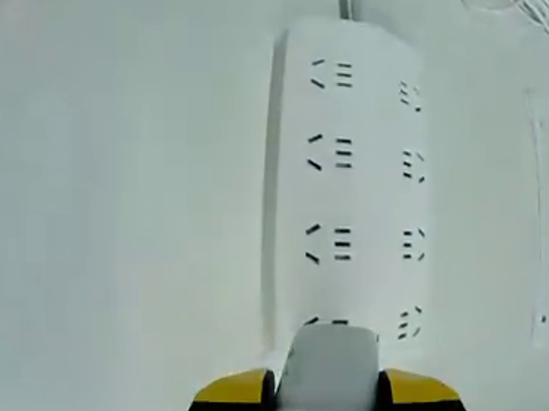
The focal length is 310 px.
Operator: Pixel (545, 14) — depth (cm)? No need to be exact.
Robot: The camera is 25 cm from pixel (545, 14).
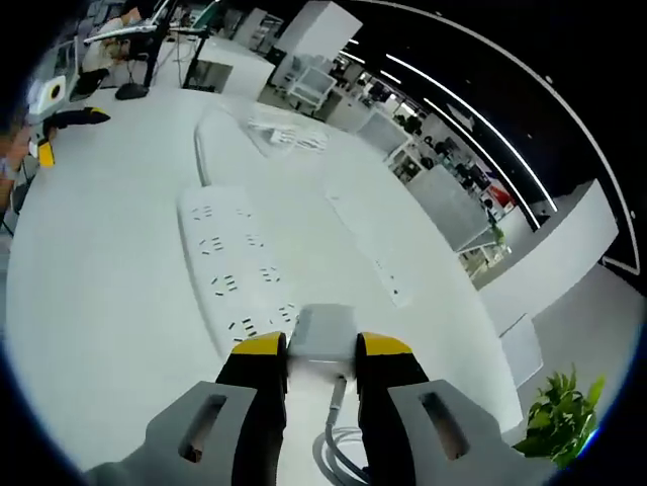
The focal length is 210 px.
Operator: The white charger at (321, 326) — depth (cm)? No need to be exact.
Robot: The camera is 11 cm from the white charger at (321, 326).
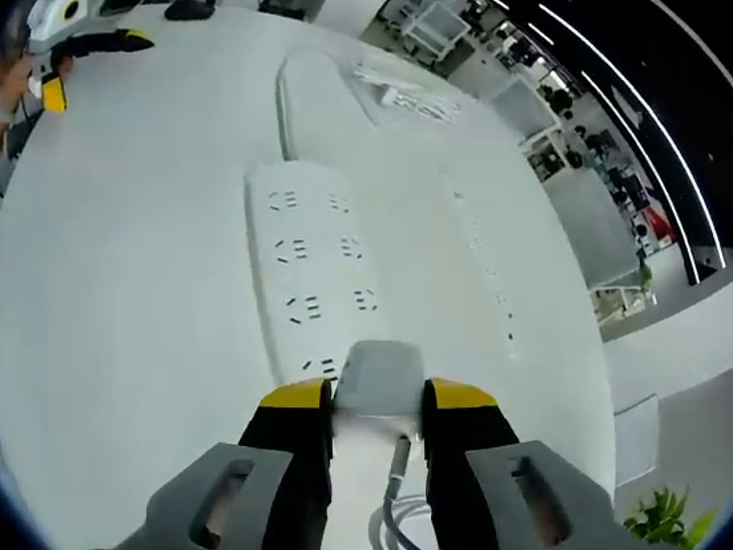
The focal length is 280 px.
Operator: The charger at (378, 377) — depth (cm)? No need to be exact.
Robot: The camera is 10 cm from the charger at (378, 377).
